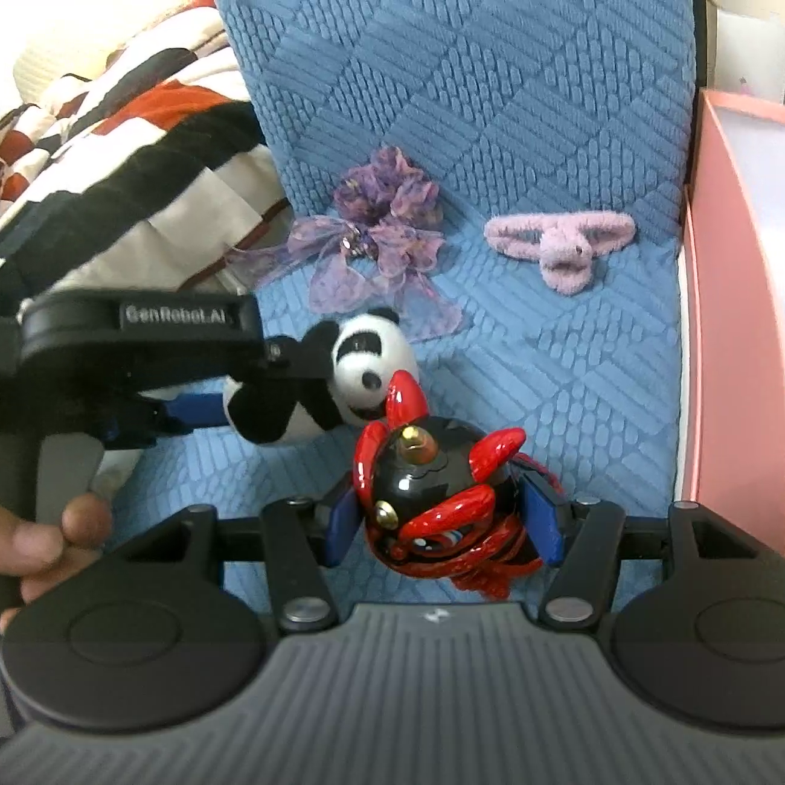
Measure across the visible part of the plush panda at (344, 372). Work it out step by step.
Physical size ≈ 10.5 cm
Edge pixels: (224, 404), (414, 354)
Size in the image = √((414 − 224)² + (404 − 354)²) = 196 px
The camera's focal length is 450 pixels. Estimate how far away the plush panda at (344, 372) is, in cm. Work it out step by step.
Depth = focal length × physical size / size in the image = 450 × 10.5 / 196 = 24.1 cm
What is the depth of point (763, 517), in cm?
9.5
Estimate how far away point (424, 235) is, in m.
0.33
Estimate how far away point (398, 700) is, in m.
0.04
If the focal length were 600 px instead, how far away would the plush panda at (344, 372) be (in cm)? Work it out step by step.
Depth = focal length × physical size / size in the image = 600 × 10.5 / 196 = 32.1 cm
